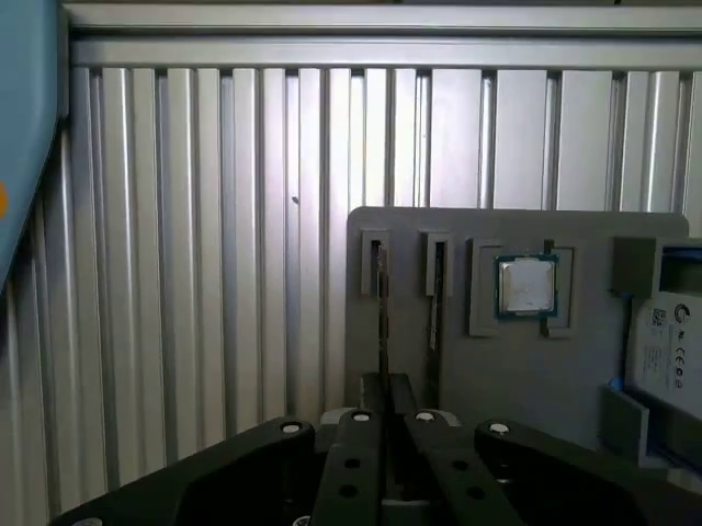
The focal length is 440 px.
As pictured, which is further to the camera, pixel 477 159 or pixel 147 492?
pixel 477 159

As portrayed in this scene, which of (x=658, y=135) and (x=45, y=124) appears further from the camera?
(x=658, y=135)

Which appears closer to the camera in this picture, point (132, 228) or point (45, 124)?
point (45, 124)

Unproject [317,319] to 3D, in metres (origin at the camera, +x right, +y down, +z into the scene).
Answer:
(-0.022, 0.032, 0.273)

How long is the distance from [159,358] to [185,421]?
4.4 centimetres

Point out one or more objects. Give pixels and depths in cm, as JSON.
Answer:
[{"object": "grey holder", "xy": [527, 385], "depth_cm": 26.6}]

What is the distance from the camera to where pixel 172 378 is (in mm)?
278

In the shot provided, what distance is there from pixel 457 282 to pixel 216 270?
148 millimetres

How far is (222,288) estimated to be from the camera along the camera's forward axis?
0.272 meters

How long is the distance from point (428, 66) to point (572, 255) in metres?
0.141

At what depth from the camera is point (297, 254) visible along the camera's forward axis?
270mm

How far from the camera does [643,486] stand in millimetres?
86

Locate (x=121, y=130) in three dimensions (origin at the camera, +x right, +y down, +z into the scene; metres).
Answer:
(-0.141, -0.084, 0.263)

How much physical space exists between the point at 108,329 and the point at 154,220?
0.077 metres

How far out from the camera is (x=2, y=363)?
0.908 feet

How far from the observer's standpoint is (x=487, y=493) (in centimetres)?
8.0

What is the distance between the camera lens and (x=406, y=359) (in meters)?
0.265

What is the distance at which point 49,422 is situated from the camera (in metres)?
0.283
